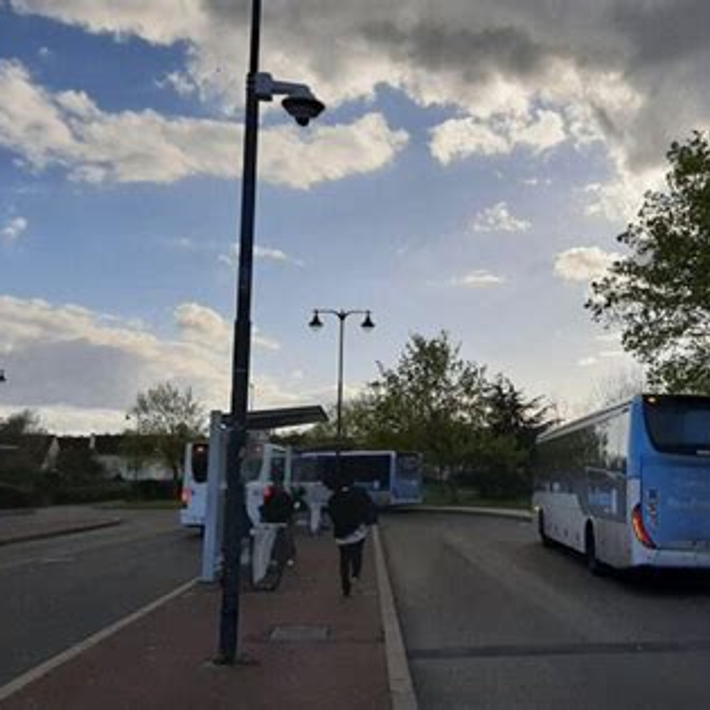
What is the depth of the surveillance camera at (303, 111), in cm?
1115.6
